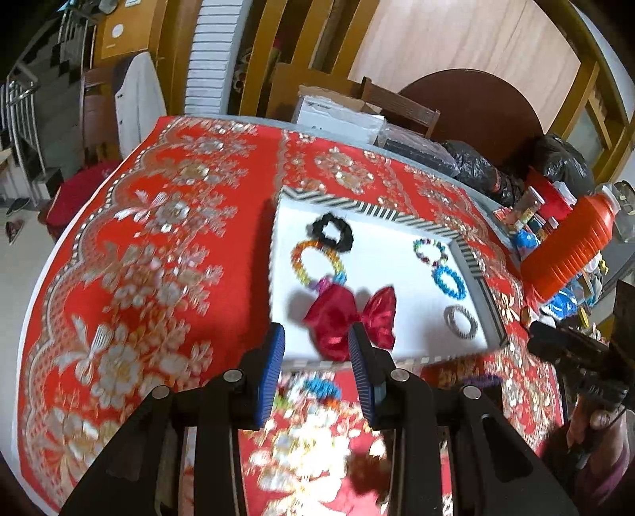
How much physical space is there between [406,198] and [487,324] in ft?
0.98

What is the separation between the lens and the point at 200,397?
69 millimetres

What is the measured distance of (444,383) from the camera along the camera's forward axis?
0.24 metres

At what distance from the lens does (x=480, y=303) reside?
12.86 inches

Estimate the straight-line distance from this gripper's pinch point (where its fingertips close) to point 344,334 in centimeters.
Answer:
10.0

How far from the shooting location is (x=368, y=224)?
36.8 cm

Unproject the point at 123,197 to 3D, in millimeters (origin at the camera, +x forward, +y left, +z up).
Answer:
(262, 285, 101)

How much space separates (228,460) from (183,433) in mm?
31

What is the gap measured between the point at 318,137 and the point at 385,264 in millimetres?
361

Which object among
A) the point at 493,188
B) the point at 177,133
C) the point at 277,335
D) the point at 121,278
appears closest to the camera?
the point at 277,335

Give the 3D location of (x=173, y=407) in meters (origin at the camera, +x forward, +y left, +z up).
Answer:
(0.061, 0.048, -0.047)

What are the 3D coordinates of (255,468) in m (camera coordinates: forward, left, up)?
(0.141, 0.050, -0.162)

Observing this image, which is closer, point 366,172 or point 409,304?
point 409,304

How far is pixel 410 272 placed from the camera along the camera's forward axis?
33.2cm

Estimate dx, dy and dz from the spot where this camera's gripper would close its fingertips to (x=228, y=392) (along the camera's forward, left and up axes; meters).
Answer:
(-0.061, 0.030, -0.007)

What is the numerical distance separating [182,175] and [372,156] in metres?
0.43

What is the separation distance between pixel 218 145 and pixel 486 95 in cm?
132.6

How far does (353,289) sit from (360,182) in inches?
10.34

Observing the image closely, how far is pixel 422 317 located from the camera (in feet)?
0.94

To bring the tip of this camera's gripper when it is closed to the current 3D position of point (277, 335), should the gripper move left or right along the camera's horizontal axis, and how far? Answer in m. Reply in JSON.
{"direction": "left", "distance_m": 0.019}

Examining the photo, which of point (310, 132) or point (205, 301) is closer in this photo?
point (205, 301)

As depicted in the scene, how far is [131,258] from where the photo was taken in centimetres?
21.7

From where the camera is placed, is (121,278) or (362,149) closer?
(121,278)

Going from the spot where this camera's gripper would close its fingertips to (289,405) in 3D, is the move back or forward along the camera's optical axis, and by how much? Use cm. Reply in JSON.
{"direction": "forward", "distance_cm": 5.4}

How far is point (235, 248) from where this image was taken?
27.1 cm

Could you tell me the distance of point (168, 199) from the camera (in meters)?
0.29

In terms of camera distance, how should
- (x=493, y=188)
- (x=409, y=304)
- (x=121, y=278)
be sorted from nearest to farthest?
(x=121, y=278)
(x=409, y=304)
(x=493, y=188)
